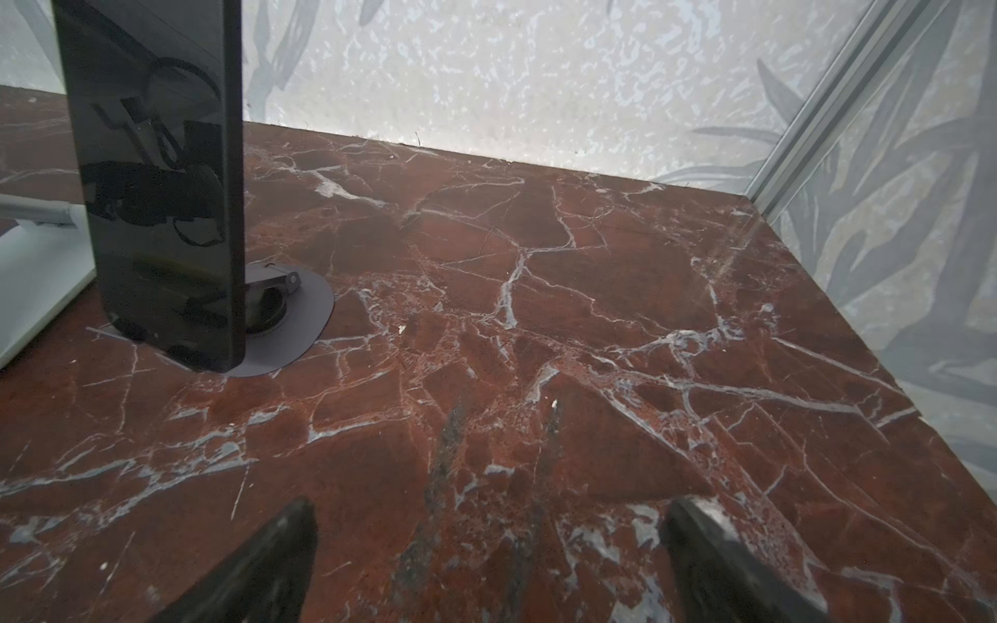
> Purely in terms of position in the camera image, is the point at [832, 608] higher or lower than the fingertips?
lower
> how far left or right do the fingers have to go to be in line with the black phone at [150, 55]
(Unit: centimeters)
left by 10.9 cm
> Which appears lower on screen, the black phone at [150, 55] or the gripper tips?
the gripper tips
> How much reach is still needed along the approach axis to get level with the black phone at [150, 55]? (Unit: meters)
0.081 m
